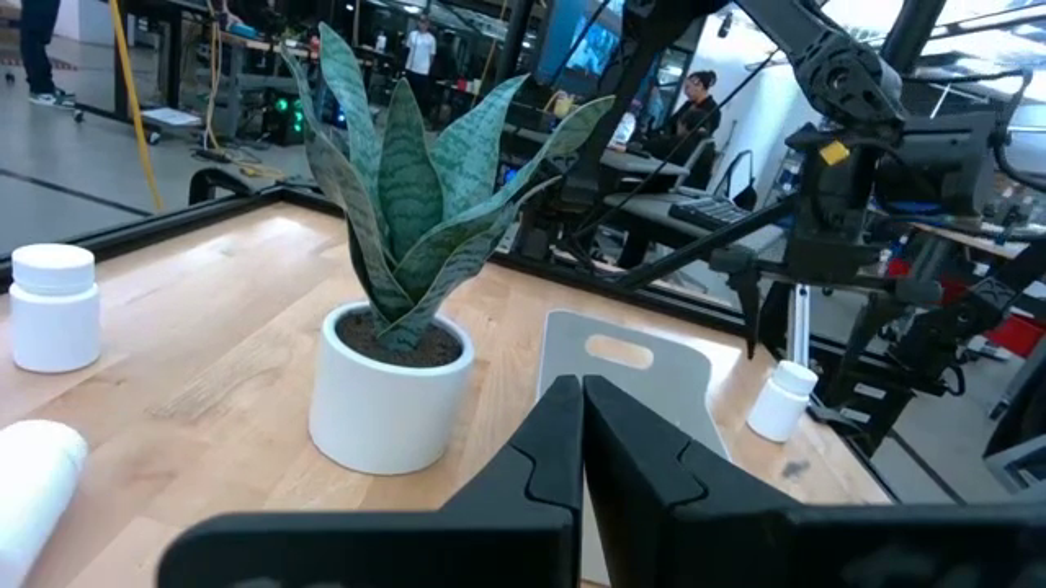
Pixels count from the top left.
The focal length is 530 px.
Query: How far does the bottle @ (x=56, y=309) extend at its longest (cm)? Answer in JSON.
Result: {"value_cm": 7.7}
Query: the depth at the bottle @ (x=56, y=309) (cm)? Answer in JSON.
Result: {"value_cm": 30.8}
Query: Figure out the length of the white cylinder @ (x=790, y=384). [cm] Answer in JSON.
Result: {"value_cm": 7.7}
